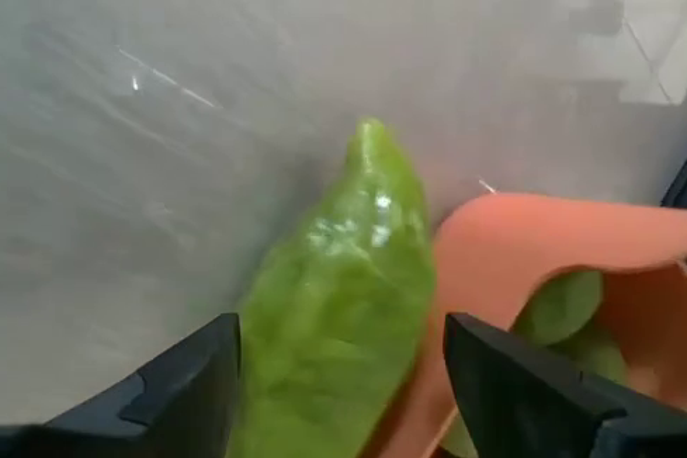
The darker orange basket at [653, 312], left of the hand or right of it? Right
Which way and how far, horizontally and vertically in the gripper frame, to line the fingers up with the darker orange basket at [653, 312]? Right by 13.2 cm; down by 3.2 cm
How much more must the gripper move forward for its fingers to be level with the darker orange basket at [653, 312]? Approx. 7.0 cm
